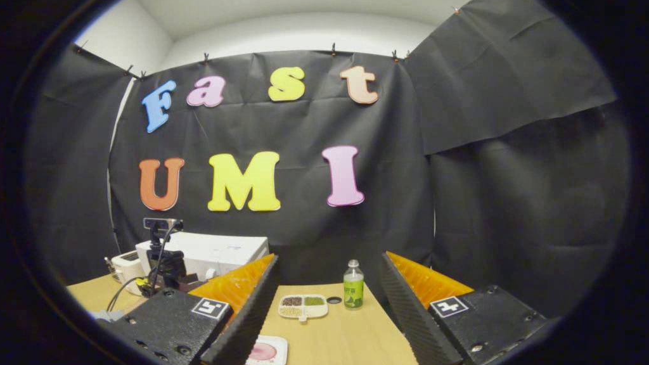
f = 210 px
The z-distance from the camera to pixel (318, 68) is 960 millimetres.
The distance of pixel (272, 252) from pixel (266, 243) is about 152 millimetres.
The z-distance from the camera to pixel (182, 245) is 515 millimetres.
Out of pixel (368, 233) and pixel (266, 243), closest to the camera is pixel (266, 243).
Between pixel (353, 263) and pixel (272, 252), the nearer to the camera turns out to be pixel (353, 263).
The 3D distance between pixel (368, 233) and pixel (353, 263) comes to 366 millimetres.
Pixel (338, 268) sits 856 millimetres from the camera.
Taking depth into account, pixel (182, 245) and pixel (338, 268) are 662 millimetres apart.
